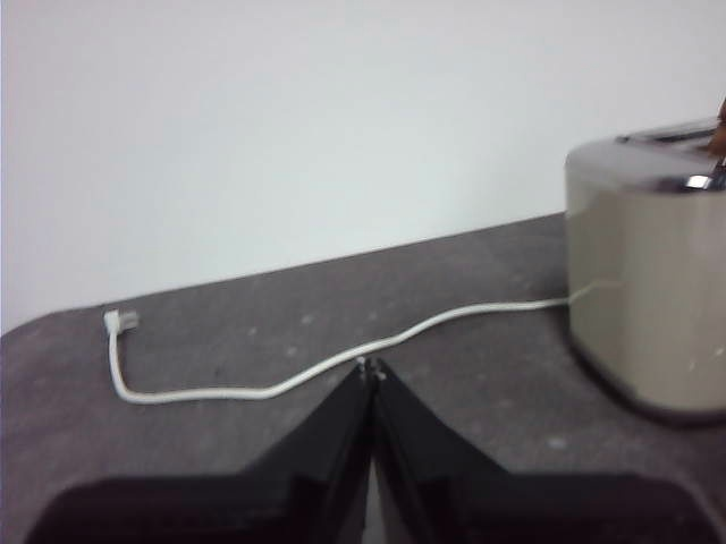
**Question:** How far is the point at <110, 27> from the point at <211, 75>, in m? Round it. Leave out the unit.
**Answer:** 0.13

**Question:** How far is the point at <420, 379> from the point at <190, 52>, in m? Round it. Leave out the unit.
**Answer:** 0.51

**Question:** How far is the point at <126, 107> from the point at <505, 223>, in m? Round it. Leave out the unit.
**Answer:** 0.56

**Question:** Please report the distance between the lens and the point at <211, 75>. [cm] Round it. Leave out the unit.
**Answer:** 68

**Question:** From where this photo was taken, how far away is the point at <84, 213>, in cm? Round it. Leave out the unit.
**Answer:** 72

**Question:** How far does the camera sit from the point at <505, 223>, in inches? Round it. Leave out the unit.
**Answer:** 32

